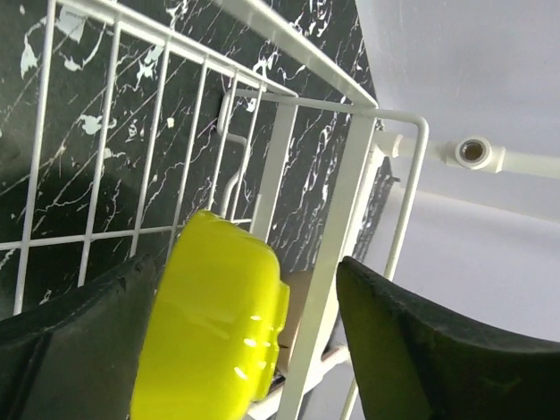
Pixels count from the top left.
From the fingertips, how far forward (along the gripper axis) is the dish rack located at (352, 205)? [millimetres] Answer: 72mm
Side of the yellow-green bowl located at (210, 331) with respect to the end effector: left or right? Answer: left
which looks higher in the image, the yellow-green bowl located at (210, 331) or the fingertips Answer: the fingertips
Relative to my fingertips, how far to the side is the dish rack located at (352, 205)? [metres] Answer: 0.064m right
